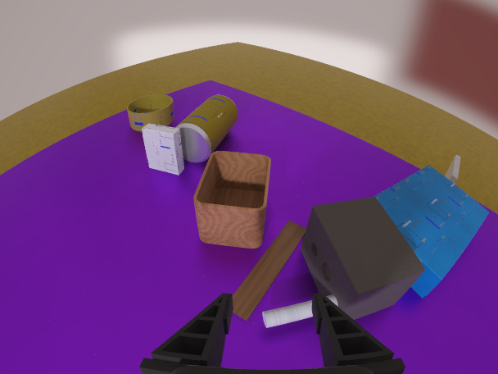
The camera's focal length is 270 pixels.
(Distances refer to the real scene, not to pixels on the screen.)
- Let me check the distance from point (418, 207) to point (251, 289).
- 22.5 cm
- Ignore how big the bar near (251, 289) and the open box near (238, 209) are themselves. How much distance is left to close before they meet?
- 1.0 cm
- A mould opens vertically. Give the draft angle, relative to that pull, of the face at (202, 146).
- 1 degree
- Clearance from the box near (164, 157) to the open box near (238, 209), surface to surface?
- 6.2 cm
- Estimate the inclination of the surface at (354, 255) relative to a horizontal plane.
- 0 degrees
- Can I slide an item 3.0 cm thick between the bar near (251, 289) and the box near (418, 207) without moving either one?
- yes
